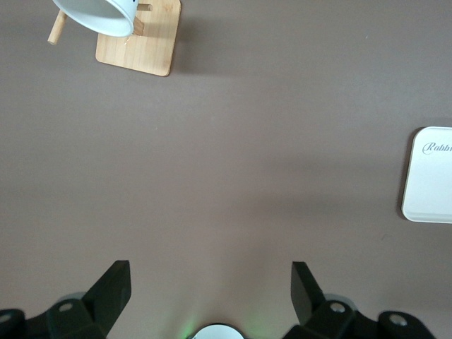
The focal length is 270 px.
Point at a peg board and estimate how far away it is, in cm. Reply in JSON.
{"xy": [141, 42], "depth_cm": 58.7}
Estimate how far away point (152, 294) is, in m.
0.698
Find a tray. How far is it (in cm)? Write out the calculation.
Location: (429, 177)
Endpoints: (426, 127), (426, 222)
Apparent span = 222 − 127 = 95 px
True span ≈ 22.3 cm
Distance from the camera = focal length × true span / apparent span = 270 × 22.3 / 95 = 63.4 cm
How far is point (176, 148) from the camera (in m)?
0.630
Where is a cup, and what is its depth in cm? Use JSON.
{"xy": [95, 15], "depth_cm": 36.0}
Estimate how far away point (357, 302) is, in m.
0.691
